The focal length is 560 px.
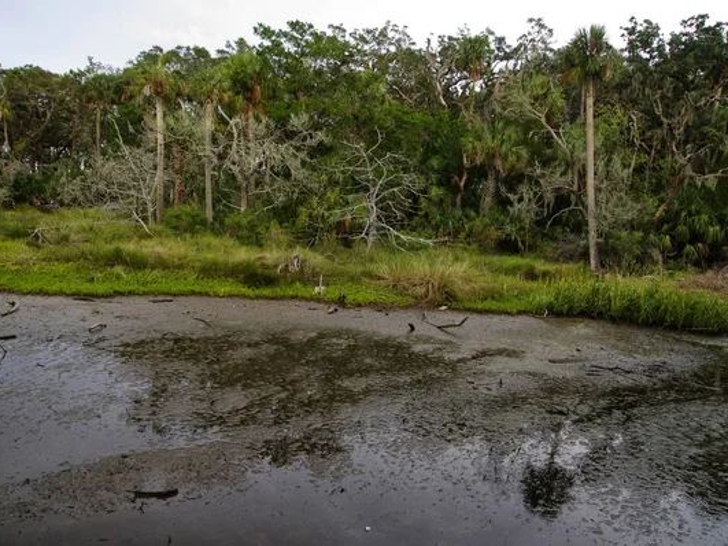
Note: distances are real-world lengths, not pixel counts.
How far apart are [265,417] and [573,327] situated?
7.63m

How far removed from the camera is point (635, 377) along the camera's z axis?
324 inches

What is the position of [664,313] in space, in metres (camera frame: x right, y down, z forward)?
(6.45, 0.87, 11.86)

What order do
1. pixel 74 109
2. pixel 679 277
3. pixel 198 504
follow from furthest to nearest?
1. pixel 74 109
2. pixel 679 277
3. pixel 198 504

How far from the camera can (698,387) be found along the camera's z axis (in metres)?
7.97

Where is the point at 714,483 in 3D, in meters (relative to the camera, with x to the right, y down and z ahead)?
(3.28, 1.97, 5.15)

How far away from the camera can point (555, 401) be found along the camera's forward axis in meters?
7.05

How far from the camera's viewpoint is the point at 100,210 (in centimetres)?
2101

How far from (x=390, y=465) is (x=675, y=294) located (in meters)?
9.91

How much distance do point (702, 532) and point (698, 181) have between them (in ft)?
71.1

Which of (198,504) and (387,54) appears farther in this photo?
(387,54)

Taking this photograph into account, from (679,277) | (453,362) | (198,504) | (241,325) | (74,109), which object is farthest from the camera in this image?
(74,109)

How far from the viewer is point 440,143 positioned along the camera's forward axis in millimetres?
26342

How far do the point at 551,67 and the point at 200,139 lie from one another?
66.7 feet

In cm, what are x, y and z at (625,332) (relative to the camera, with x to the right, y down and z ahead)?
(529, 120, 1117)

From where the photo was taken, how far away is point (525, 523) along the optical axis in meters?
4.42

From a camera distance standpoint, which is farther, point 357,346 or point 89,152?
point 89,152

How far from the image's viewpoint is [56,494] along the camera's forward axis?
444cm

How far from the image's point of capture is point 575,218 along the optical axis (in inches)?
929

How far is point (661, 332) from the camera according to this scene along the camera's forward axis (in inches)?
448

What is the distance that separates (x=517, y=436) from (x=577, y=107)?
112 ft

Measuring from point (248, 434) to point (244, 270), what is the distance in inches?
341

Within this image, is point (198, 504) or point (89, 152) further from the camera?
point (89, 152)
